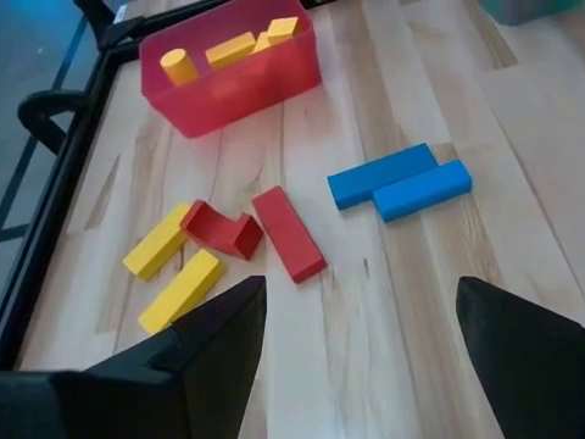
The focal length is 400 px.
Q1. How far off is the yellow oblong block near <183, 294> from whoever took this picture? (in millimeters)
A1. It's about 313 mm away.

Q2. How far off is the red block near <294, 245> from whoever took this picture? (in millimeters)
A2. It's about 315 mm away.

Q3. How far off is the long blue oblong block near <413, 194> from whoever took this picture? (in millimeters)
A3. It's about 314 mm away.

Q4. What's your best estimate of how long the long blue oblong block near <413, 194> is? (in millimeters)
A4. About 77 mm, I think.

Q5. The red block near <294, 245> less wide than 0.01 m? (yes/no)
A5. No

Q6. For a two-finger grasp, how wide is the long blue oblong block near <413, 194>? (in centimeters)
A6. Just about 2.9 cm.

